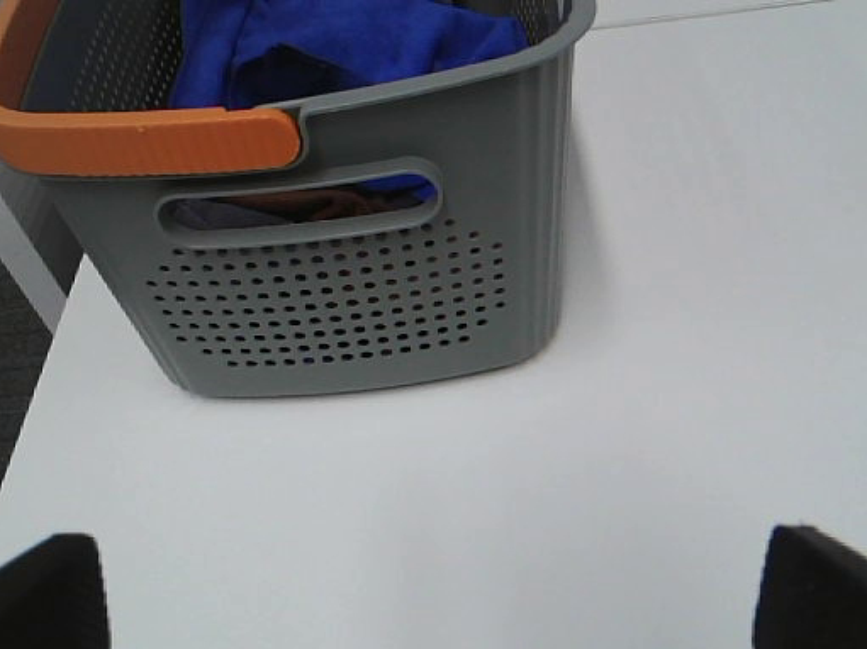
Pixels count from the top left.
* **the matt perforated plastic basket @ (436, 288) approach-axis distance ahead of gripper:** 290 mm
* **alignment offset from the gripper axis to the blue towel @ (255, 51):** left: 90 mm, up: 72 mm
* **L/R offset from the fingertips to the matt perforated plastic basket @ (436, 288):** right: 7 mm
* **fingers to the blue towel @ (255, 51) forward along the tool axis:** 388 mm
